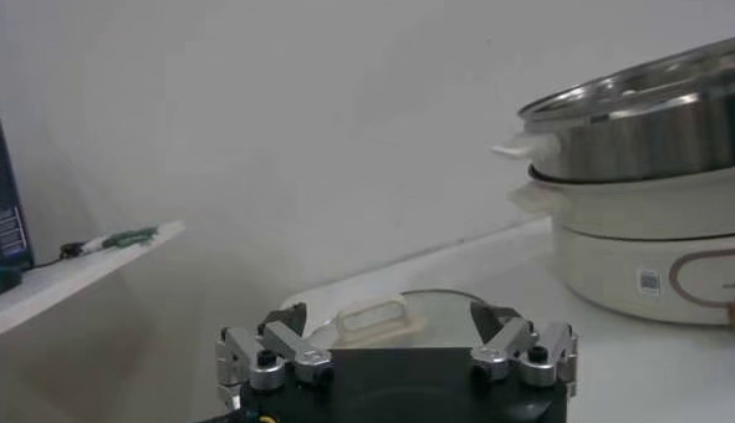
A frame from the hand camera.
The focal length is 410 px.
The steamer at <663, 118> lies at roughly 312 mm from the camera.
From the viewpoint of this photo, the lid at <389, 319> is 523 mm away.
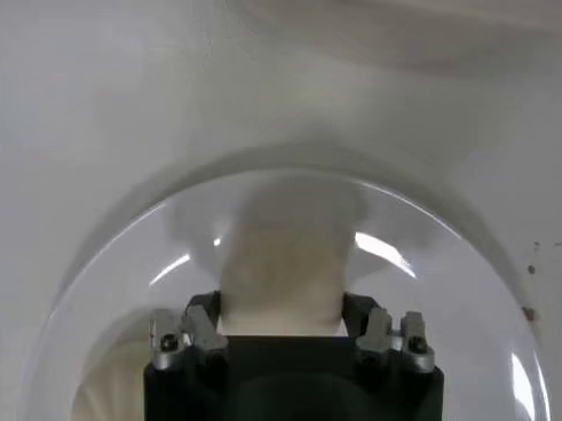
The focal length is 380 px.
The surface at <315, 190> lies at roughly 225 mm from the camera.
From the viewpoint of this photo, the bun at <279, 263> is 228 mm away.
